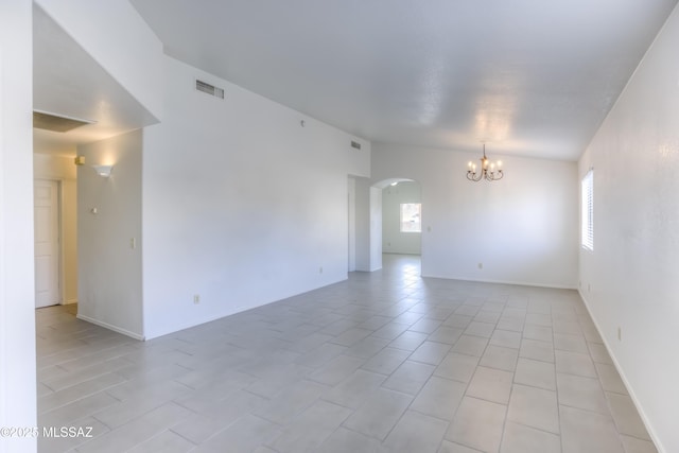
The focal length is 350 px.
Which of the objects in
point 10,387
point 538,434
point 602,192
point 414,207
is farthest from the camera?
point 414,207

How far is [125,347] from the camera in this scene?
3.77 m

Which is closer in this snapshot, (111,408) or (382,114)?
(111,408)

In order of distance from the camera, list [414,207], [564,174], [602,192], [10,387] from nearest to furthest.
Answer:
[10,387] < [602,192] < [564,174] < [414,207]

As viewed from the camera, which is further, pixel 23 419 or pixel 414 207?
pixel 414 207

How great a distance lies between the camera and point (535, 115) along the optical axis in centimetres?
406

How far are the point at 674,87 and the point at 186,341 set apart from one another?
4524 mm

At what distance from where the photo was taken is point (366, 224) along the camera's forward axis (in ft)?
29.5

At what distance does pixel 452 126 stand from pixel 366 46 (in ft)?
9.06

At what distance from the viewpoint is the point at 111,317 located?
14.3 feet

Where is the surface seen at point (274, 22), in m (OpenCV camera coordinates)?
(-0.55, -1.71, 2.97)

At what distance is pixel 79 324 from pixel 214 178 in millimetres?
2590

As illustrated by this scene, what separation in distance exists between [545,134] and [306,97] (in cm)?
341

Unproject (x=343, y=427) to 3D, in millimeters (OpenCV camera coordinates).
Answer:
(25, 1328, 2342)

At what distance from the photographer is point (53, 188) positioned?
5.62 meters

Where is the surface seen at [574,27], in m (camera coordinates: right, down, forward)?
(1.43, -1.21, 2.15)

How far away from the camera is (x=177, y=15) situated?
3115 mm

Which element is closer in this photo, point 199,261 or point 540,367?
point 540,367

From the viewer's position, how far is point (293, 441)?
2.18 meters

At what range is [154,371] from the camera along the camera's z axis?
3176mm

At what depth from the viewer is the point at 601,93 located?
3.17 metres

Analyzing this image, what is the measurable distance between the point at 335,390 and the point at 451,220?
5.86 m

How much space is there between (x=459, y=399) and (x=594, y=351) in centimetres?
199
